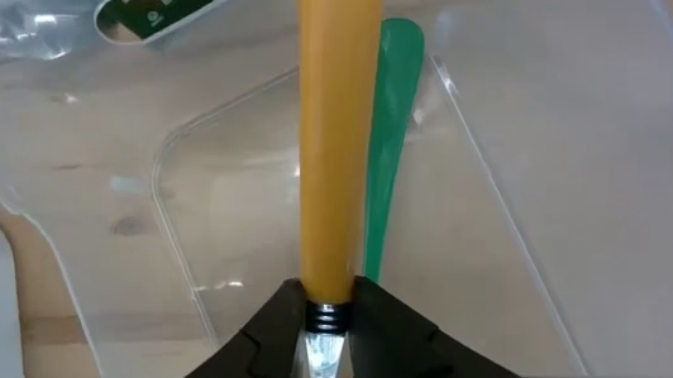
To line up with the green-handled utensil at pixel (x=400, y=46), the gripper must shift right.
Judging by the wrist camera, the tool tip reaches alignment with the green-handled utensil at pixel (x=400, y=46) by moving up.
